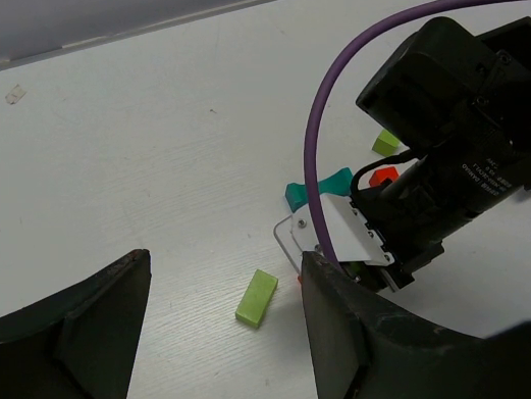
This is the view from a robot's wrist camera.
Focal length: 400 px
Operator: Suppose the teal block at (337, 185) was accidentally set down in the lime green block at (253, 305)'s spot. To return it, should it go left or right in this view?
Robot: right
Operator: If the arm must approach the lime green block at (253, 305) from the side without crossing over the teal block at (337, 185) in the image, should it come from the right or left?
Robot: left
